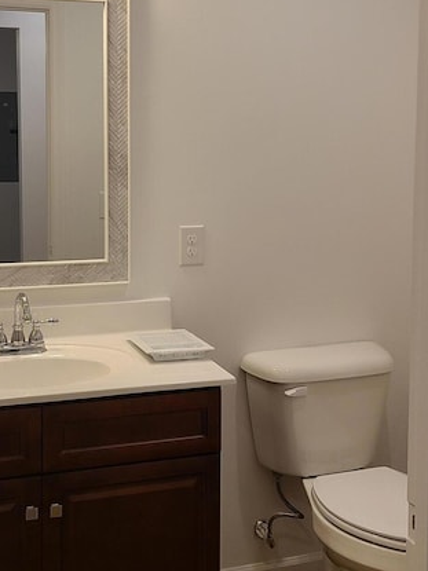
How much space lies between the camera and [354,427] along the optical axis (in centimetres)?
282

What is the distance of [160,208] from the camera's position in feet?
8.82

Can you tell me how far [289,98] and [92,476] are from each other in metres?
1.34

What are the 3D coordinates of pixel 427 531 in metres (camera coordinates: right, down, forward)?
(0.30, 0.35, 1.31)

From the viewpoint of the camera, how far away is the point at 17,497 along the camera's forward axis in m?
2.11

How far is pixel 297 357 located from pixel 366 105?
33.6 inches

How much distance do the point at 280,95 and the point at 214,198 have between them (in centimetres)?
39

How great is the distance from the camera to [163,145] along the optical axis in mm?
2660

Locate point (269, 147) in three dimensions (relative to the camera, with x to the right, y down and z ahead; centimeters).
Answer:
(17, -44, 280)

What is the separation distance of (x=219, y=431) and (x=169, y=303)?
0.56m

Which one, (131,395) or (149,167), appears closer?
(131,395)

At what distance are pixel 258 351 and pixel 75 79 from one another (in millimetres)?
1034

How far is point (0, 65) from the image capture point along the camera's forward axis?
2427 mm

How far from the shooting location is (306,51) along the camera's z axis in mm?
2803

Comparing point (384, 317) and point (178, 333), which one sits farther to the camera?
point (384, 317)

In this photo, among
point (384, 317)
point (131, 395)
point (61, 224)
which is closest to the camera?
point (131, 395)

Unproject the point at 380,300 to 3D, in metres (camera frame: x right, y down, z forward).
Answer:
(0.56, 0.05, 3.04)

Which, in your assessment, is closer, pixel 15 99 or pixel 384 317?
pixel 15 99

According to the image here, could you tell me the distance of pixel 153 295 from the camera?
272cm

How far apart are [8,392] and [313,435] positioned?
3.43 ft

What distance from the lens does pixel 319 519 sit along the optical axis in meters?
2.52

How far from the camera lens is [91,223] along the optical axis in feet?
8.49

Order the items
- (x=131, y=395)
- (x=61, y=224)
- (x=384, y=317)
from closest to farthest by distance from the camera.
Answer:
(x=131, y=395)
(x=61, y=224)
(x=384, y=317)
